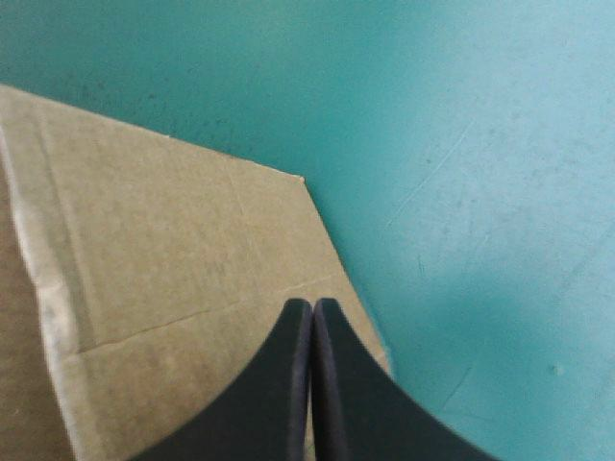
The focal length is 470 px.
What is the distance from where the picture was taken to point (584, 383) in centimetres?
21.7

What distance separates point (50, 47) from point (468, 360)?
0.371 meters

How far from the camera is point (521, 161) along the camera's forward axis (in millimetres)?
239

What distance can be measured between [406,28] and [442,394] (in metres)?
0.197

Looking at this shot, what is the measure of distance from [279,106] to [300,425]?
0.799 ft

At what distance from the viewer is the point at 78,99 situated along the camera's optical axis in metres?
0.356

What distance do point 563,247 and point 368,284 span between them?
9.6 cm

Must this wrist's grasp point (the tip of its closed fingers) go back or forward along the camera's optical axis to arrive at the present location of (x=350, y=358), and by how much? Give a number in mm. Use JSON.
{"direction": "back", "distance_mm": 33}

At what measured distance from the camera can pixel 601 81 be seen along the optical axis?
9.07 inches

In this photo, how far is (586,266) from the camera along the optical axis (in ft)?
0.731

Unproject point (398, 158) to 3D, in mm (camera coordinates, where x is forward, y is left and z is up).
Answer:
(262, -51, 27)

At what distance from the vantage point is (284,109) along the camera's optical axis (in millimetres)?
291

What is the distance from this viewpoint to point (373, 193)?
0.264 m

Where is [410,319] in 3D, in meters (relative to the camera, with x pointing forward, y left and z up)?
(0.248, -0.055, -0.058)

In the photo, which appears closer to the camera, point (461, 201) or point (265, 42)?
point (461, 201)

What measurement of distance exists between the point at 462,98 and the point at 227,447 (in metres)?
0.231

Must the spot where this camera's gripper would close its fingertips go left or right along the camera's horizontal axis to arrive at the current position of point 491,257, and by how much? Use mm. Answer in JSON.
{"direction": "right", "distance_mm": 91}

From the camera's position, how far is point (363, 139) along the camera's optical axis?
0.887 ft

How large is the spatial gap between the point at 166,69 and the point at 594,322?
0.960 feet

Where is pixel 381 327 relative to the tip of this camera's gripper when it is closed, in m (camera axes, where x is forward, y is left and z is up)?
(0.131, -0.039, -0.032)

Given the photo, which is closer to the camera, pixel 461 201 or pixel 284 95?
pixel 461 201

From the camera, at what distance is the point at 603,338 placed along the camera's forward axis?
0.711ft

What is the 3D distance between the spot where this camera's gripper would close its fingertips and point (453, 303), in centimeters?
14.1

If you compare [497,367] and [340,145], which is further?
[340,145]

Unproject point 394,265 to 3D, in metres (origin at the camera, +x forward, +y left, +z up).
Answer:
(0.255, -0.047, -0.031)
